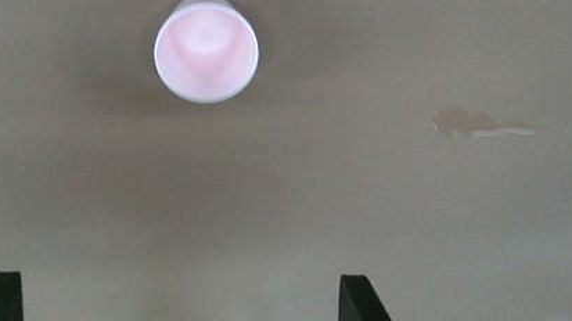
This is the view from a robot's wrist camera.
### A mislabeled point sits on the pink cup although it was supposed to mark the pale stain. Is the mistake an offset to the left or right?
Left.

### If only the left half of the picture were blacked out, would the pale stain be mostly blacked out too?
No.

